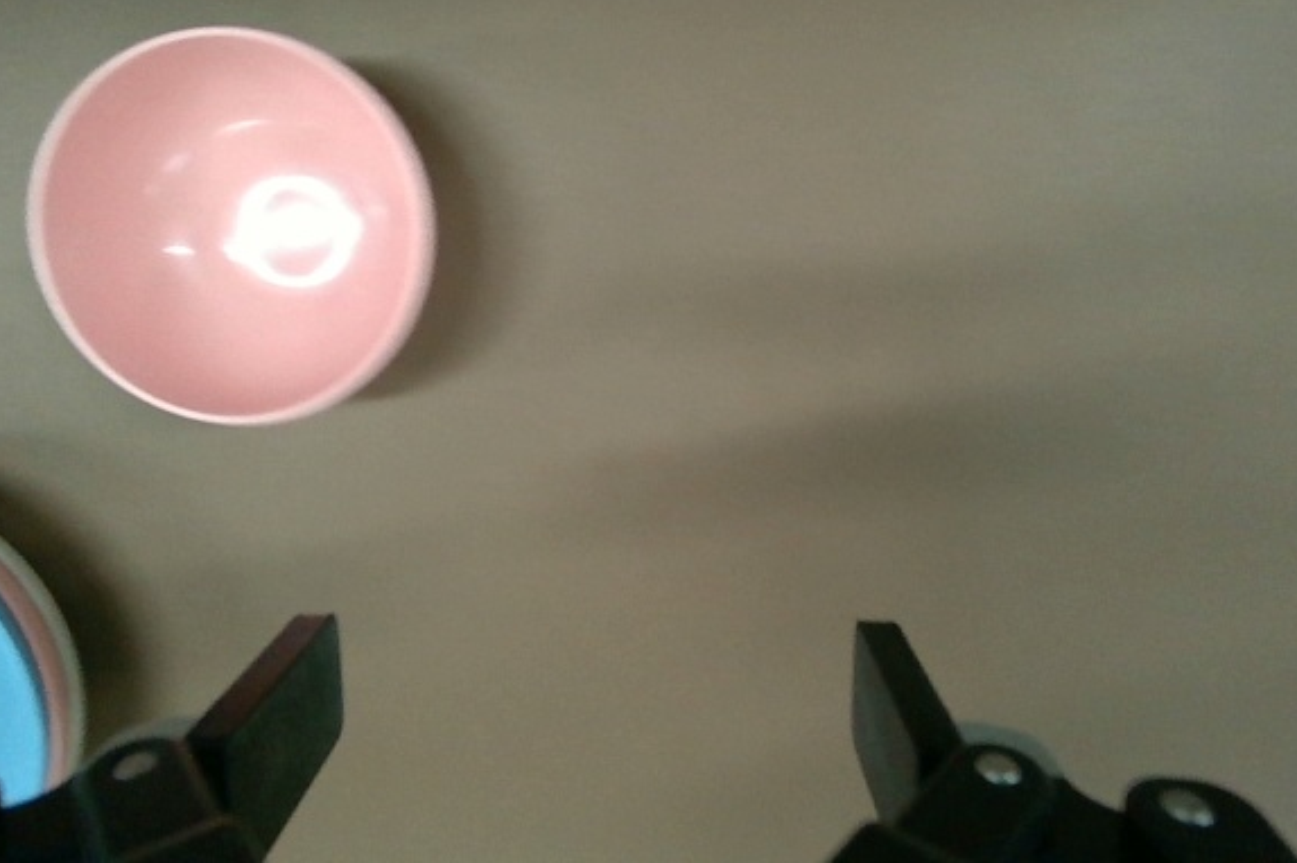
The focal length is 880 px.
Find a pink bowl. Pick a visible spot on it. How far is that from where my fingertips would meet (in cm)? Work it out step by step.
Where the fingertips would meet: at (605, 642), depth ≈ 16.4 cm
Pink bowl: at (233, 229), depth ≈ 33.6 cm
Forward = object depth - fingertip depth = 33.6 - 16.4 = 17.2 cm
Right of the fingertips ≈ -15.5 cm
Down from the fingertips ≈ -9.6 cm
Distance = √(forward² + right² + down²) = √(17.2² + (-15.5)² + (-9.6)²) = 25.1 cm
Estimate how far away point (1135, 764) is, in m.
0.385
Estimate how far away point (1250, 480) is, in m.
0.372
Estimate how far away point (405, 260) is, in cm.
31.1
